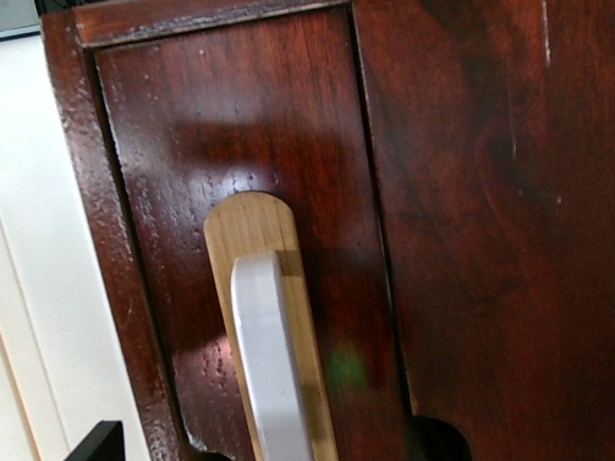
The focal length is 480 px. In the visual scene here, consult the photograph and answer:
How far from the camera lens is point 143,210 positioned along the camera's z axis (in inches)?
6.15

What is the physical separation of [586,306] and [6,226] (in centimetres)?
20.0

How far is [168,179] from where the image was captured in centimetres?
15.5

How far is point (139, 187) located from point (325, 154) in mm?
62

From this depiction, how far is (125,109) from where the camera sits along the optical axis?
0.15m

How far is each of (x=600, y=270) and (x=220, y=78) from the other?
14.4 centimetres

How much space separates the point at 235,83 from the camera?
0.497 ft

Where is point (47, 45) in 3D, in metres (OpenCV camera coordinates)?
(-0.081, -0.057, 0.146)

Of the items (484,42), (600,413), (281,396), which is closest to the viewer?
(281,396)

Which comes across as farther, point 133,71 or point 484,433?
point 484,433

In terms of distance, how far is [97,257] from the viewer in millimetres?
157

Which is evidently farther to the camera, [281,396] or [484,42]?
[484,42]

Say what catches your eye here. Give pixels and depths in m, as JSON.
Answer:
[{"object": "handle", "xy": [274, 415], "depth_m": 0.133}]

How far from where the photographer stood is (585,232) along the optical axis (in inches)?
6.44

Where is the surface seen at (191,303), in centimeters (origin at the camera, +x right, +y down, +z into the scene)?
(-4.0, 2.5, 16.1)

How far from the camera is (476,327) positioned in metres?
0.17

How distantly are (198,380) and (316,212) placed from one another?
7.3 centimetres

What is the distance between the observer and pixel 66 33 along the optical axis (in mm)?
146
